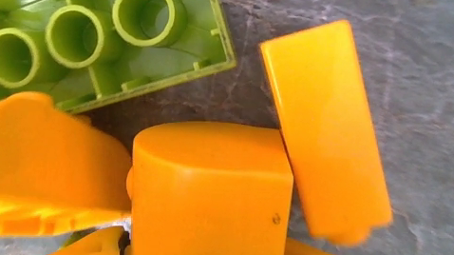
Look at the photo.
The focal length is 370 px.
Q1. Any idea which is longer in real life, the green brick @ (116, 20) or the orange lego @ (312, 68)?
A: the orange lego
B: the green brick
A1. B: the green brick

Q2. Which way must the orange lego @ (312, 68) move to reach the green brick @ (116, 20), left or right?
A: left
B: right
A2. A: left

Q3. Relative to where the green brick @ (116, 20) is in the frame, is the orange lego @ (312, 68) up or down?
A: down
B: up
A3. A: down

